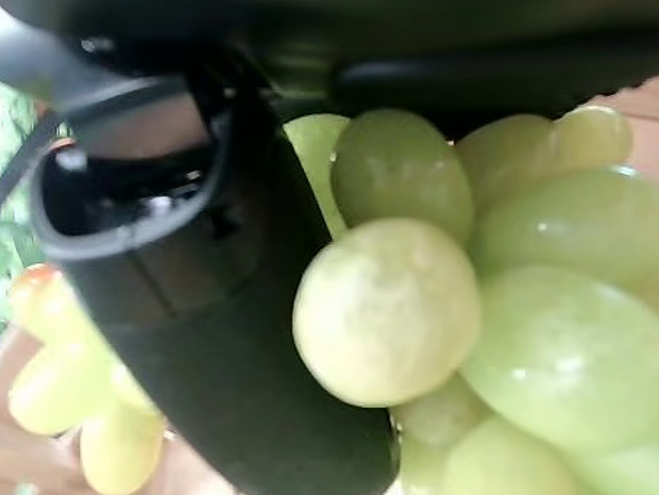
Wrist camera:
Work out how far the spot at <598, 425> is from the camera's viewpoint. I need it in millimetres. 63
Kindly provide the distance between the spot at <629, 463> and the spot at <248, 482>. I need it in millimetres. 68
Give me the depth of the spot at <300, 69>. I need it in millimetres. 65
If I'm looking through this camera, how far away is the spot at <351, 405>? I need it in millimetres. 79
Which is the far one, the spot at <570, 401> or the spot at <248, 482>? spot at <248, 482>
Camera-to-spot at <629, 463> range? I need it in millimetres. 66
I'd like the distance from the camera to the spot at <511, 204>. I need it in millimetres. 77
